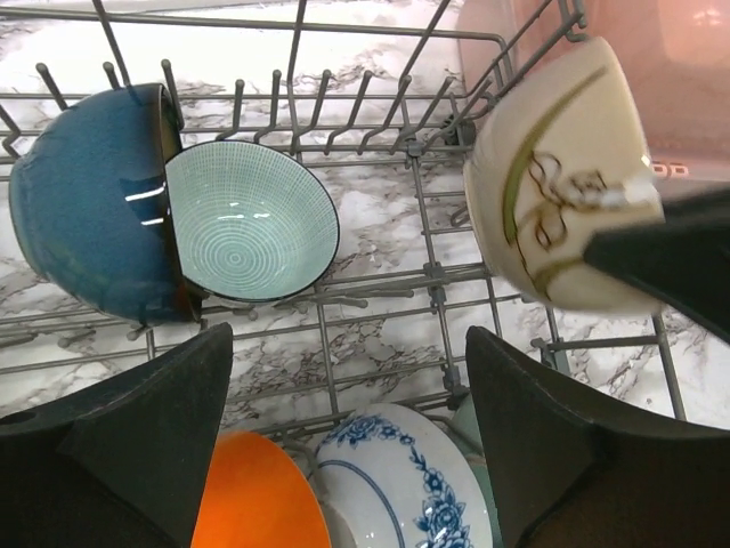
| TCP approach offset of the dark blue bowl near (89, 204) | 0.06 metres. |
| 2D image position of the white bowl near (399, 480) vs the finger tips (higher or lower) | Lower. |
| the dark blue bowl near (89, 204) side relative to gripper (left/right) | Left. |
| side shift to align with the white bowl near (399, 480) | Right: 0.02 metres. |
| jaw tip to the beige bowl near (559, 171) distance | 0.09 metres. |
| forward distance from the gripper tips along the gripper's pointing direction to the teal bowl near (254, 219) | 0.14 metres. |
